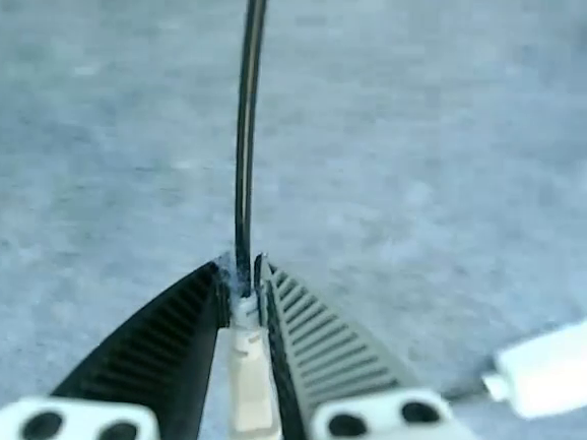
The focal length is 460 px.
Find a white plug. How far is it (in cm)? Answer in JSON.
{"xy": [540, 375], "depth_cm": 19.6}
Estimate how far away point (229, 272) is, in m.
0.125
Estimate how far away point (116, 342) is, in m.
0.093
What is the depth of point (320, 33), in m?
0.133
